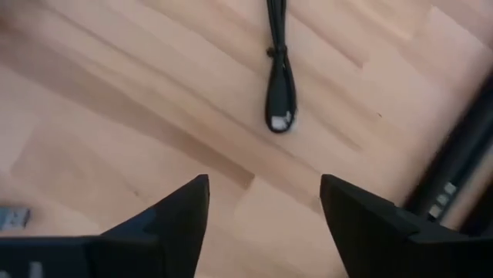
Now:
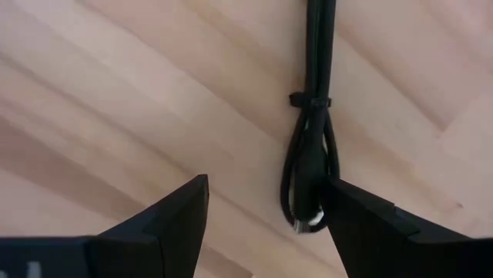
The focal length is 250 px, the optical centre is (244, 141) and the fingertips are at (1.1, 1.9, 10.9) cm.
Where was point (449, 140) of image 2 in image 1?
[365, 73]
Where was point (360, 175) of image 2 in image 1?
[313, 96]
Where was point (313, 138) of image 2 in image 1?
[278, 71]
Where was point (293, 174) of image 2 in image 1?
[270, 96]
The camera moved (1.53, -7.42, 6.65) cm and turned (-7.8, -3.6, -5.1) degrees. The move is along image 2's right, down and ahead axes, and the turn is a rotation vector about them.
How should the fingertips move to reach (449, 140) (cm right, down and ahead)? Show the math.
In image 1: (365, 73)
Lens distortion: small
Without the rotation = (365, 73) rotated by (7.8, 3.6, 5.1) degrees = (399, 45)
Shift in y = 45 - 140 = -95 px
Pixels from centre = 45 - 141 = -96 px
Depth = (focal length * move down - pixels from centre * move ahead) / shift = (250 * (-7.42) - (-96) * 6.65) / (-95) = (-1855 - (-638.4)) / (-95) = -1216.6 / (-95) = 12.8 cm
Right of the camera = (x - centre x) * depth / focal length = (449 - 244) * 12.8 / 250 = 10.5 cm
Down from the camera = (y - centre y) * depth / focal length = (140 - 141) * 12.8 / 250 = -0.1 cm
Offset = (right, down, depth) - fingertips = (10.5, -0.1, 12.8) - (1.1, 1.9, 10.9) = (9.4, -2.0, 1.9) cm
Is that point where the fingertips would close? no
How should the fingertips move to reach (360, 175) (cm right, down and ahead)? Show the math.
In image 1: (313, 96)
Lens distortion: small
Without the rotation = (313, 96) rotated by (7.8, 3.6, 5.1) degrees = (338, 66)
Shift in y = 66 - 175 = -109 px
Pixels from centre = 66 - 141 = -75 px
Depth = (focal length * move down - pixels from centre * move ahead) / shift = (250 * (-7.42) - (-75) * 6.65) / (-109) = (-1855 - (-498.75)) / (-109) = -1356.25 / (-109) = 12.4 cm
Right of the camera = (x - centre x) * depth / focal length = (360 - 244) * 12.4 / 250 = 5.8 cm
Down from the camera = (y - centre y) * depth / focal length = (175 - 141) * 12.4 / 250 = 1.7 cm
Offset = (right, down, depth) - fingertips = (5.8, 1.7, 12.4) - (1.1, 1.9, 10.9) = (4.7, -0.2, 1.5) cm
Is that point where the fingertips would close? no
